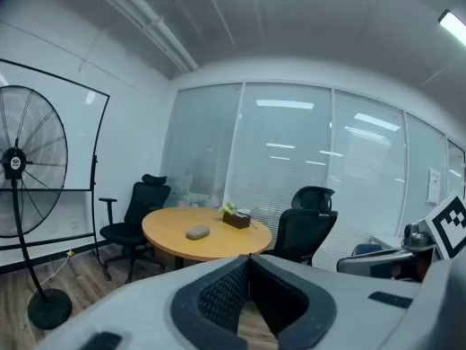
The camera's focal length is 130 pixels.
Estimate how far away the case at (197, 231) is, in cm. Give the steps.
Real size ~ 14.7 cm
Edges: (185, 235), (210, 229)
Apparent size = sqrt((210 - 185)**2 + (235 - 229)**2) = 26 px
Distance = focal length * real size / apparent size = 130 * 14.7 / 26 = 73.5 cm
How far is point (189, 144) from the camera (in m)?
1.683
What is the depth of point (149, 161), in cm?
167.3
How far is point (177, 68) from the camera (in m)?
1.740
